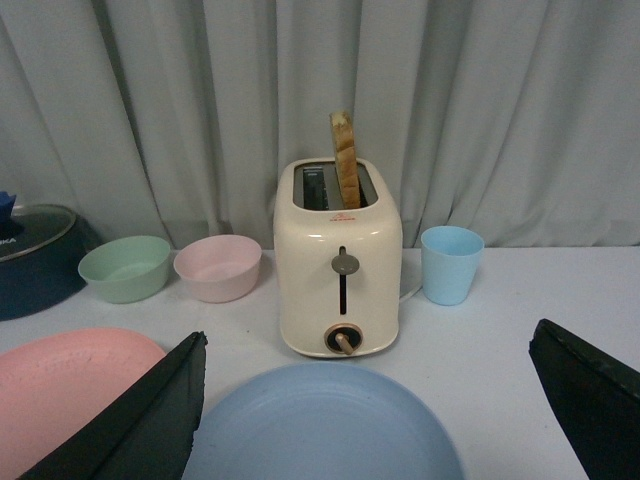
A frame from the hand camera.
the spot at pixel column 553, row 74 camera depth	46.9 cm
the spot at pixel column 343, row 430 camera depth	35.3 cm
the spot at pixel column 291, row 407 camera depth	37.5 cm
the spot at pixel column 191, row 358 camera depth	8.9 cm
